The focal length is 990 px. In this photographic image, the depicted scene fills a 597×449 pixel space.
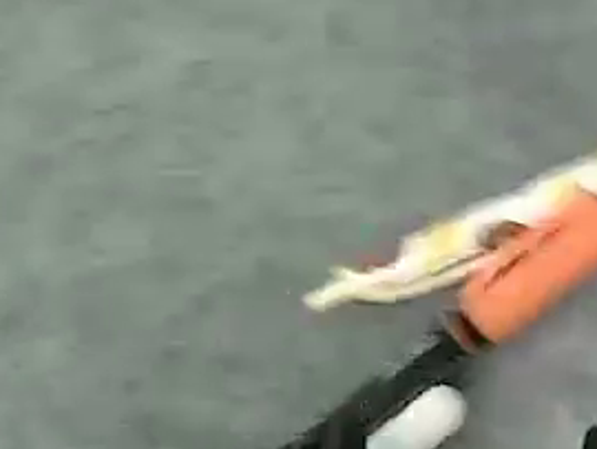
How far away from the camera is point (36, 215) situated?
1.051 feet

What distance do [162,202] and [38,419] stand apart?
0.070 metres

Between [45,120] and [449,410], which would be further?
[45,120]

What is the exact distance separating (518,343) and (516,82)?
6.6cm

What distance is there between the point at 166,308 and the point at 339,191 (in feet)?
0.189

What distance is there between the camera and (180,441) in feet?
0.864

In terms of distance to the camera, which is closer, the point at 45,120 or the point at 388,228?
the point at 388,228

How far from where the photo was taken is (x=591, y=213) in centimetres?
22.2

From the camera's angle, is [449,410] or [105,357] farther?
[105,357]

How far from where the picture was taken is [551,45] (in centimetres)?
24.5

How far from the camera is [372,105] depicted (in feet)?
0.881

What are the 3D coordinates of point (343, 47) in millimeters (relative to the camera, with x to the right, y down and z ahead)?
(13, -48, 279)

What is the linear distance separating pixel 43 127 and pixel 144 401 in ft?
0.340

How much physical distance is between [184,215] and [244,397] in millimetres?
58

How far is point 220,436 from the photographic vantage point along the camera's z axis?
0.257 m

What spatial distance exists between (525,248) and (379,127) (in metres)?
0.058

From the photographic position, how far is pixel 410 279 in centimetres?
24.4

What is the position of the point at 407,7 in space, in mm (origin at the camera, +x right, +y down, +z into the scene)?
(30, -58, 272)

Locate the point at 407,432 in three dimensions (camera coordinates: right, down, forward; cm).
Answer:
(2.5, 4.8, 22.5)

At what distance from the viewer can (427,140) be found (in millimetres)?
256

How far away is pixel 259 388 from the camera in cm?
25.6
